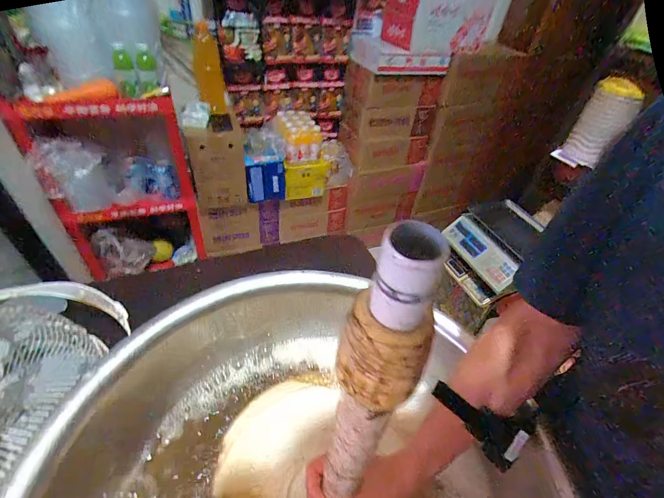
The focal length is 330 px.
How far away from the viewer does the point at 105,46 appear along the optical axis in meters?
0.945

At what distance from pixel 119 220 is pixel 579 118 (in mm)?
1612

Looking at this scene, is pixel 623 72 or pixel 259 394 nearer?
pixel 259 394

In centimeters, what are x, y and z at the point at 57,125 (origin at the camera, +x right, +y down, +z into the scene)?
(-85.0, -38.2, 100.8)

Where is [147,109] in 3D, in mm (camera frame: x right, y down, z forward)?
(-591, -449, 1046)

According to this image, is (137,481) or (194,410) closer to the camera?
(137,481)

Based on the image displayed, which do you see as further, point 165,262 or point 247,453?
point 165,262

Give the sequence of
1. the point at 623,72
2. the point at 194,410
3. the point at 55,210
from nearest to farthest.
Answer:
the point at 194,410 → the point at 623,72 → the point at 55,210

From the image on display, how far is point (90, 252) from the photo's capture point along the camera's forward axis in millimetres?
1282

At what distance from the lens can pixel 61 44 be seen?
0.954 metres

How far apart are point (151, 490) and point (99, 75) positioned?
45.87 inches

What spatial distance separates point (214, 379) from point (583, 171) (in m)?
1.257

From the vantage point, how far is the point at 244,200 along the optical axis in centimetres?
148.1

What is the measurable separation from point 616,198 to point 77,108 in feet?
5.727

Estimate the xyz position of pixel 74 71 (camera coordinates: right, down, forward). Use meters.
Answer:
(-0.816, -0.563, 1.032)

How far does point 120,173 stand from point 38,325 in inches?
33.62

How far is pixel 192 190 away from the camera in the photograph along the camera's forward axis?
1.432 meters

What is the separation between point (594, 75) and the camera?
95.0cm

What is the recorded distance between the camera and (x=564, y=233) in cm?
113.8

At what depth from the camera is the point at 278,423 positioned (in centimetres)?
53.4

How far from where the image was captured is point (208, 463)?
19.06 inches

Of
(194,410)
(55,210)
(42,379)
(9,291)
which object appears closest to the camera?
(42,379)

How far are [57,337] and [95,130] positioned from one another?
841mm
